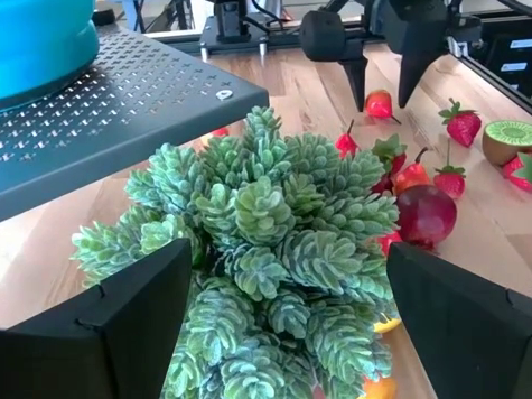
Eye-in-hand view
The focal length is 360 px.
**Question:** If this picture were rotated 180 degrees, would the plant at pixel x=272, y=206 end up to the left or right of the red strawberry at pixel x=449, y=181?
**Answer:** right

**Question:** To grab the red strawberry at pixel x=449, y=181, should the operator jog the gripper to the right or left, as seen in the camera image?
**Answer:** right

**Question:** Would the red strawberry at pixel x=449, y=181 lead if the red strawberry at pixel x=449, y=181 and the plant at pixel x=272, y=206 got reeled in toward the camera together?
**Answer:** no

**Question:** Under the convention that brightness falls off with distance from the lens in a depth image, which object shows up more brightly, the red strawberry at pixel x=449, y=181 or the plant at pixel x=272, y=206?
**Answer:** the plant

